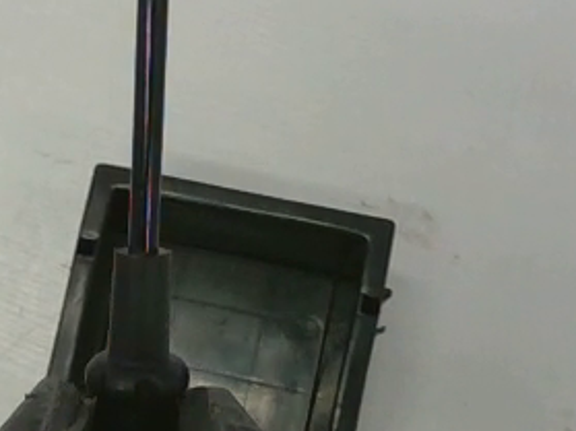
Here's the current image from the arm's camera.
20 centimetres: is point (316, 376) farther than that from the camera? Return a boolean.
True
What distance is point (444, 71) from the camera at? No need to be exact. Write numbers in words.
Forty-six centimetres.
Distance between point (444, 71) and point (316, 376) please
No need to be exact. Write numbers in words.
Sixteen centimetres.
What's the distance to point (572, 330) from the camera position? No need to be exact. Write numbers in words.
Forty-three centimetres.
